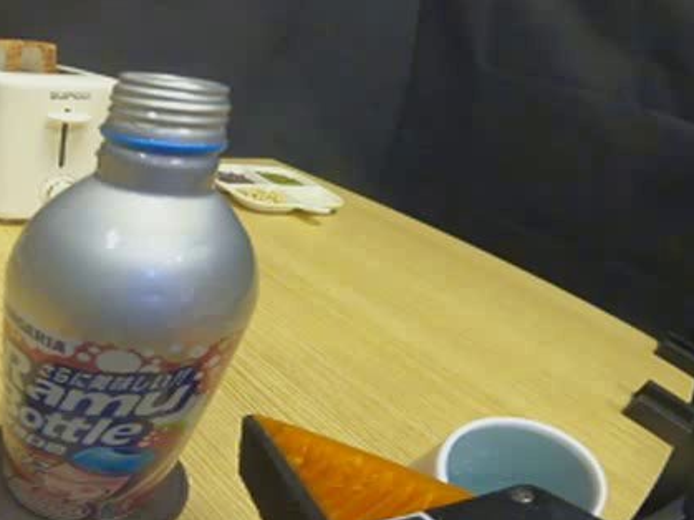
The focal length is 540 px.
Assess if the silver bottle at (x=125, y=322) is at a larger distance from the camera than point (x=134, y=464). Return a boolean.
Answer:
false
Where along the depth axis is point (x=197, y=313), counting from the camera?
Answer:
4.6 inches
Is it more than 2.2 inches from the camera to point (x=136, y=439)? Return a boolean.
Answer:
true
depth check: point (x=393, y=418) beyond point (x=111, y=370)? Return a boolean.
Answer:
true
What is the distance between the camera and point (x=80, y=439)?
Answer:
4.9 inches
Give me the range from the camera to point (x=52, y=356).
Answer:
4.3 inches
